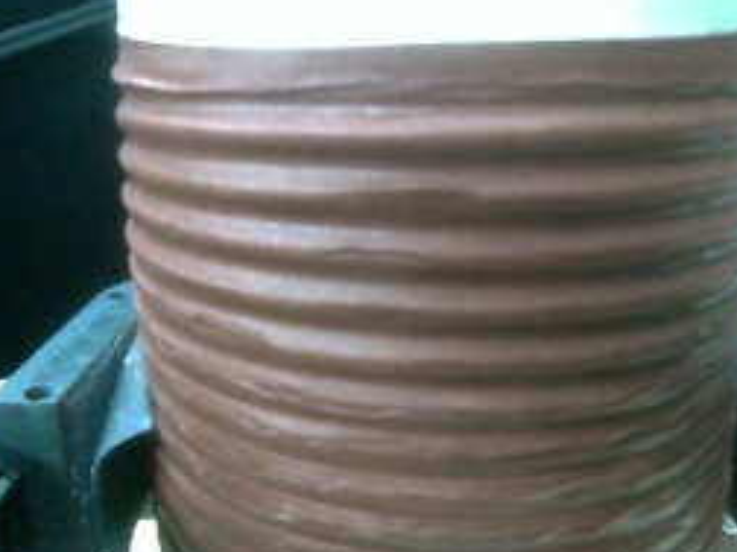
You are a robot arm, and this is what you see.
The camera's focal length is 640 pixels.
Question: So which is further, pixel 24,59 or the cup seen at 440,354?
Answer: Pixel 24,59 is the more distant one.

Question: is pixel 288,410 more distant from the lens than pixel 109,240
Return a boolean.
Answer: false

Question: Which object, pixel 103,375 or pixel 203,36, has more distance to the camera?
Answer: Probably pixel 103,375.

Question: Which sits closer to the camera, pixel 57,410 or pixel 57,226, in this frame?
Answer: I'd say pixel 57,410.

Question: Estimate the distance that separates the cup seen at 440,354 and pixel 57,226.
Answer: Looks like 134.6 centimetres.

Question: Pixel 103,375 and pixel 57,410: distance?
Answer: I'd say 1.0 centimetres.

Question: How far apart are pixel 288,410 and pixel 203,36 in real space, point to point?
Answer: About 3.3 centimetres, straight-line.

